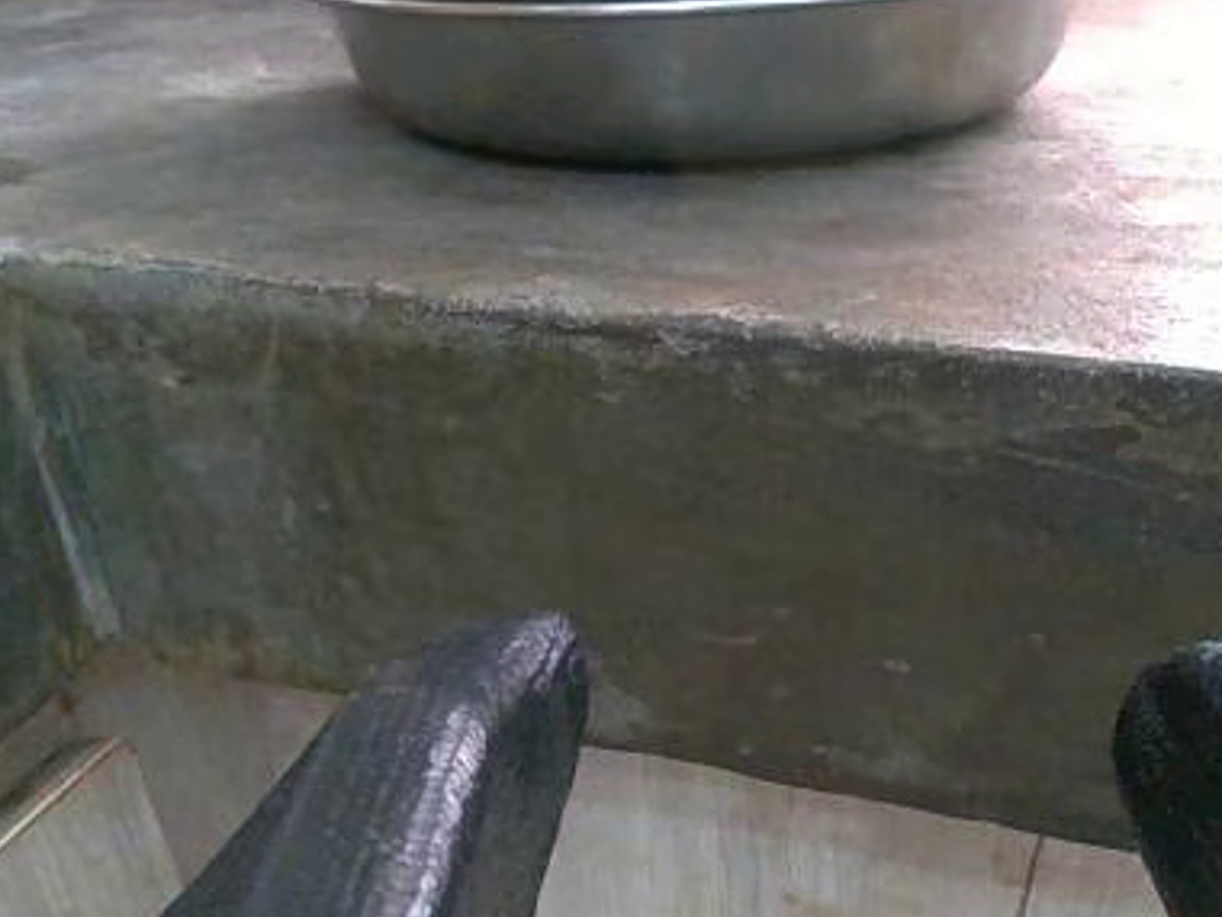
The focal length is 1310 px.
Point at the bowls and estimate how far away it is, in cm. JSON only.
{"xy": [693, 11], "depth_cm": 20.1}
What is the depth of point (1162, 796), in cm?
9.6
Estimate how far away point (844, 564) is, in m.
0.182
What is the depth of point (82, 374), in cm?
20.6
